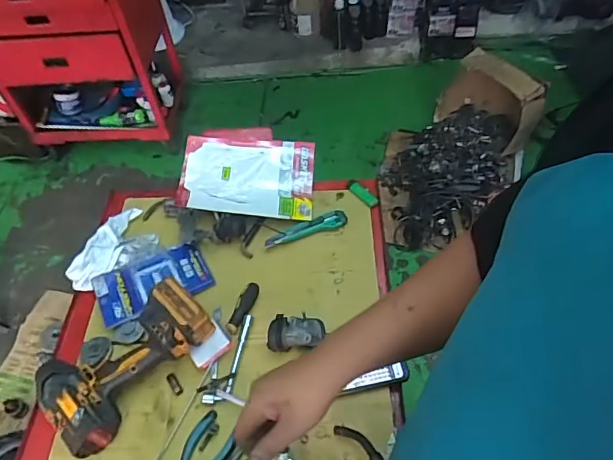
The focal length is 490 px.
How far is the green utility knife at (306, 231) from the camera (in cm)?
96.8
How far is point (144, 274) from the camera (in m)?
0.900
